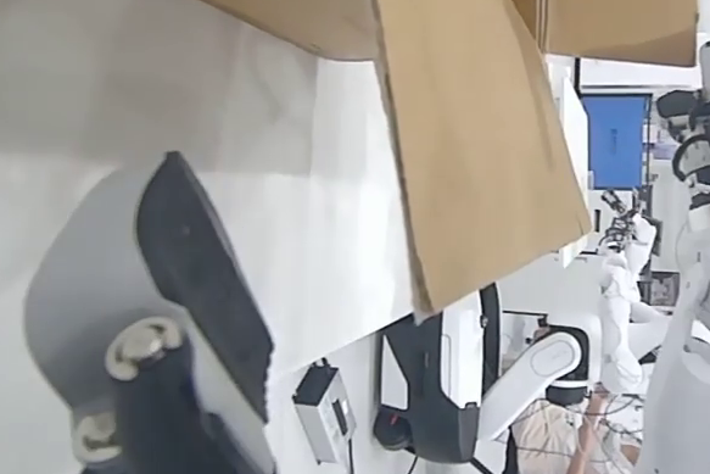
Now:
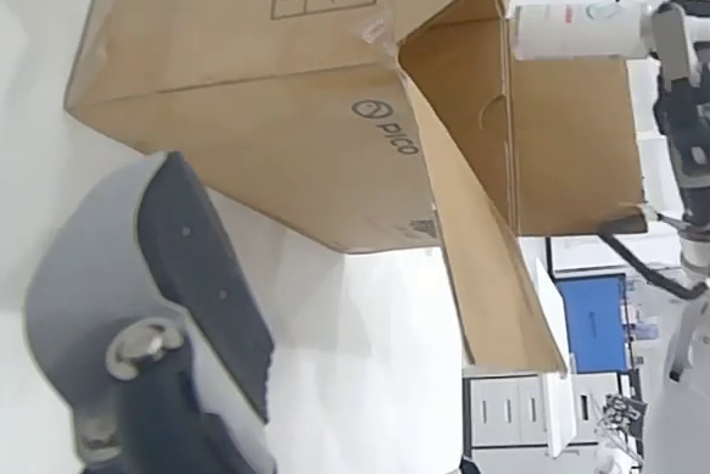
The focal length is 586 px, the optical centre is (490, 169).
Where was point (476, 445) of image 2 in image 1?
hidden
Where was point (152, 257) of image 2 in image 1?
on the gripper
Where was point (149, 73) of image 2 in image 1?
out of view
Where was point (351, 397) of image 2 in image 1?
[338, 225]
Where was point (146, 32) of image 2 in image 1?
out of view
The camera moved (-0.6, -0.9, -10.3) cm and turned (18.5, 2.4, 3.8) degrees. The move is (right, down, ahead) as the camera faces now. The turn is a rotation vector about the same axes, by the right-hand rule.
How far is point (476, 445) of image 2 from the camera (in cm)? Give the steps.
Match in image 1: hidden, so can't triangulate
Estimated depth ≈ 314.2 cm
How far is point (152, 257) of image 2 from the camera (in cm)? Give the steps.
Match in image 1: it moves with the camera, so can't triangulate
Estimated depth ≈ 8.0 cm
